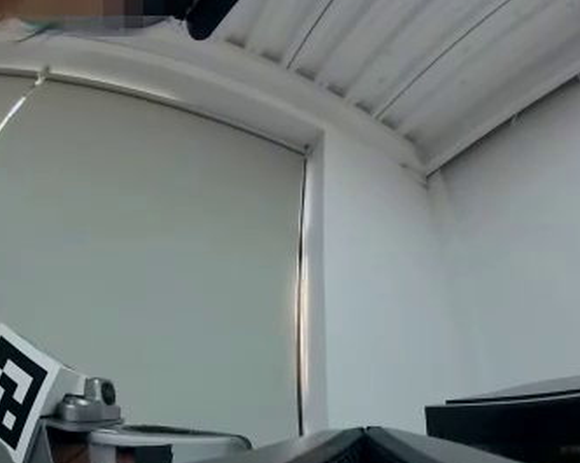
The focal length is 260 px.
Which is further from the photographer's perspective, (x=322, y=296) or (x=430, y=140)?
(x=430, y=140)

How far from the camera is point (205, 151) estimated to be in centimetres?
177.9

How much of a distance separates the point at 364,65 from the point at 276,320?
6.168 feet

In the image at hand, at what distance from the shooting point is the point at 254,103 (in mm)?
1863

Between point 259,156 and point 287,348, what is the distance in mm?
1307

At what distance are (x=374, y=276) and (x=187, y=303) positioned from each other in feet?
3.273

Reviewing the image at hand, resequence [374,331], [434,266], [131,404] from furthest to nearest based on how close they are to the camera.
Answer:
[434,266] > [374,331] > [131,404]

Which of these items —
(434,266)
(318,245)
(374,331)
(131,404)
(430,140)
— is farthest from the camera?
(430,140)

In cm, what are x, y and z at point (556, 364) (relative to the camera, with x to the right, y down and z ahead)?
(142.1, 65.3, 82.6)

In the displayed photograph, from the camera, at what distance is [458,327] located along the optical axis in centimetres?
151.4

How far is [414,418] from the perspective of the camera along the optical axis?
3.337 feet

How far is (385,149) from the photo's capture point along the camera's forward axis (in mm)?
2236

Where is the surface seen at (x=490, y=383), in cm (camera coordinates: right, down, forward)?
(121.9, 91.2, 113.2)

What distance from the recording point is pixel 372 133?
2145mm

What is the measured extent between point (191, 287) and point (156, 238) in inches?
12.35

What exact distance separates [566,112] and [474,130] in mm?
754

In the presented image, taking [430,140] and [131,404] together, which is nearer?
[131,404]

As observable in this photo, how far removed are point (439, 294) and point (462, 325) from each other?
0.950 ft

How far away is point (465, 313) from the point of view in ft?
4.955

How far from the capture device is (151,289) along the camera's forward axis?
1.237 metres

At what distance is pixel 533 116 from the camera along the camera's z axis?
1.526 m

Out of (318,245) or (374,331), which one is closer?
(374,331)

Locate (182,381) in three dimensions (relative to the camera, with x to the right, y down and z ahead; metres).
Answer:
(-0.512, 0.626, 1.063)
